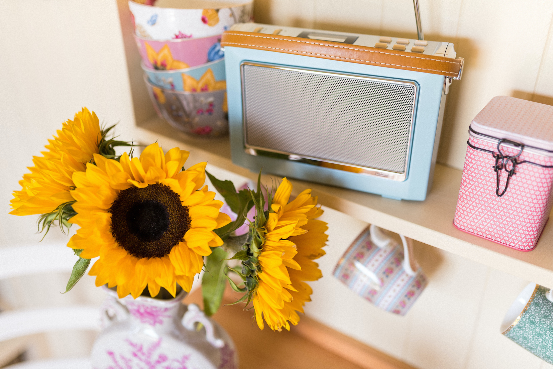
- the vintage radio length estimate (cm): 26.4
- the metal clasp on tin long side (cm): 6.1
- the leather carry handle at x=343, y=52 longest visible dimension (cm): 27.8
- deeper object, the blue bowl at x=177, y=74 vs the metal clasp on tin: blue bowl
- the vintage radio depth (cm): 76.3
- nearer item, the floral patterned bowl at x=179, y=52 vs the leather carry handle at x=343, y=52: leather carry handle
